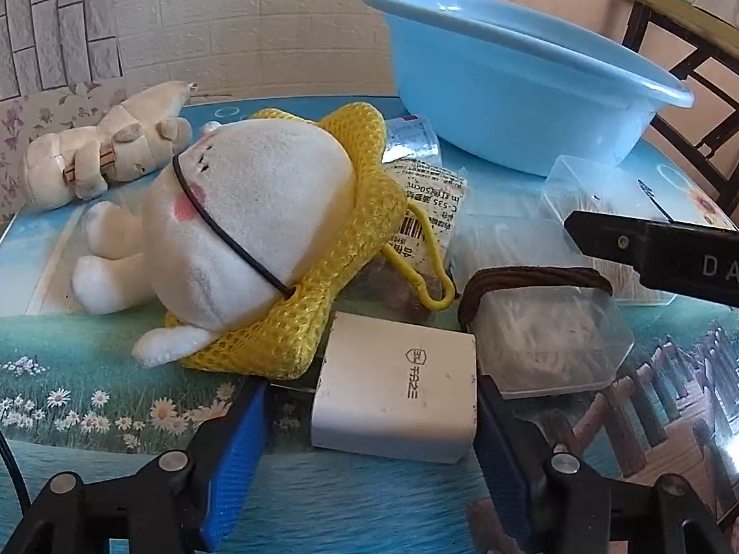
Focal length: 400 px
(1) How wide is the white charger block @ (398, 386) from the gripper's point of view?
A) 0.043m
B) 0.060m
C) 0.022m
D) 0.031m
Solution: A
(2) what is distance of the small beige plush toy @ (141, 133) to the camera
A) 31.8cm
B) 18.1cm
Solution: B
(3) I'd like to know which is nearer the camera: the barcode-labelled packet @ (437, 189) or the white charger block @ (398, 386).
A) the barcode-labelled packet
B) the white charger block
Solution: B
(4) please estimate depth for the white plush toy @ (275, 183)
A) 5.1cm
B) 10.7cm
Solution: B
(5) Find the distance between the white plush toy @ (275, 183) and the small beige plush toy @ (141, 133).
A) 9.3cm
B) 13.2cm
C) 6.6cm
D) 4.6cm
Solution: B
